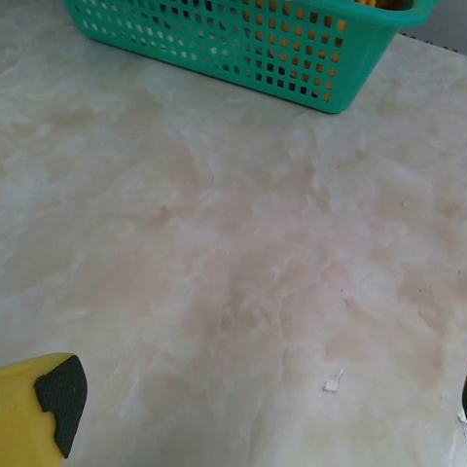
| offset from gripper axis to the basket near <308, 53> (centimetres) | 3 right, then 7 up |
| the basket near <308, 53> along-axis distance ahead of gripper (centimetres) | 26 |
